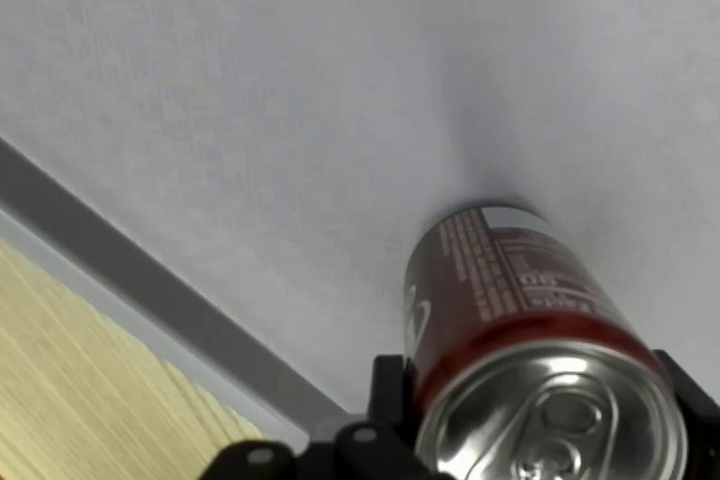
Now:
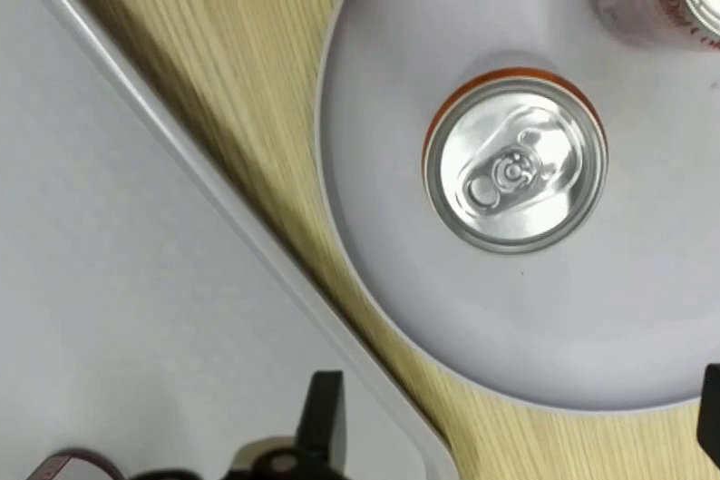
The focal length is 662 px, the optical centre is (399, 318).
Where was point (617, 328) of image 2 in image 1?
out of view
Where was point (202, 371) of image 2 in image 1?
out of view
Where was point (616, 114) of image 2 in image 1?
out of view
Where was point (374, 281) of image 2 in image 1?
out of view
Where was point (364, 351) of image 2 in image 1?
out of view
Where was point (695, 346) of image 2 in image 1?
out of view
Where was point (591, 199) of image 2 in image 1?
out of view
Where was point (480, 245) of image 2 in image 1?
out of view
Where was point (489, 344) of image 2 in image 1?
out of view
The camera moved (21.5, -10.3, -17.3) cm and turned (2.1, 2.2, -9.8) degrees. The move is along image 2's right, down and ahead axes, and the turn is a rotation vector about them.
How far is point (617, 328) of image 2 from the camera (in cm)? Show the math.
In image 1: out of view, so can't triangulate
Depth by eye: about 32.9 cm
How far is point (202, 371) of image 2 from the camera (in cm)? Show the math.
In image 1: out of view, so can't triangulate
Depth by eye: about 36.1 cm
